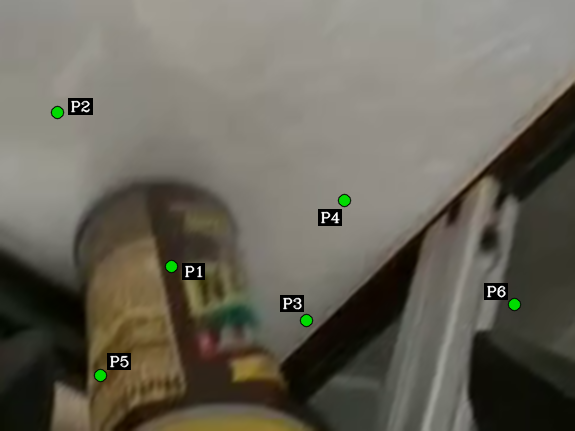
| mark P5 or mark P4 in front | Mark P5. |
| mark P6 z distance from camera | 137.2cm. |
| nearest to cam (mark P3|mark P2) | Mark P2. |
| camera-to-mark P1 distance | 18.6cm. |
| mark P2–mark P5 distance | 7.8cm. |
